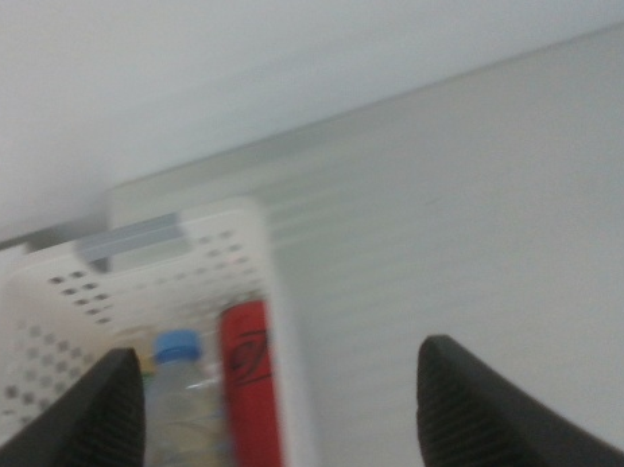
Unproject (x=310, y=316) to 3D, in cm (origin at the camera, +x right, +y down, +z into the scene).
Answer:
(-0.1, 6.9, 50.2)

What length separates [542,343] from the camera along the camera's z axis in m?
0.446

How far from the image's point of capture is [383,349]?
473 millimetres

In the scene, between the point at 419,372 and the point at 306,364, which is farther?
the point at 306,364

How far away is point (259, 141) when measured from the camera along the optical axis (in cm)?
58.6

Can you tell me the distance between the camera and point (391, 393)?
454 mm

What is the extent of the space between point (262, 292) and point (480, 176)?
0.212m

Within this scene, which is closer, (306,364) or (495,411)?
(495,411)

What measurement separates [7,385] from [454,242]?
343mm

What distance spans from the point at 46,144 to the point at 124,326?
18.2 centimetres

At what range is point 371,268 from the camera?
511mm

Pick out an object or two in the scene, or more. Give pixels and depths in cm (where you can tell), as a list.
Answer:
- clear water bottle [178,400]
- slim red can [247,380]: 42.0 cm

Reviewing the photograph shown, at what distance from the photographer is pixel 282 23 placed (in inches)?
18.34

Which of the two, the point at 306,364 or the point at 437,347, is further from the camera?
the point at 306,364

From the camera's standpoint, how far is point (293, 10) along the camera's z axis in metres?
0.458

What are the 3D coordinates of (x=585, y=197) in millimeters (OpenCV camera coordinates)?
(212, -28, 495)

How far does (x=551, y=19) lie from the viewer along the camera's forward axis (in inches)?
20.61

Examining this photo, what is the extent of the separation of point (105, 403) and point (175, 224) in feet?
0.969
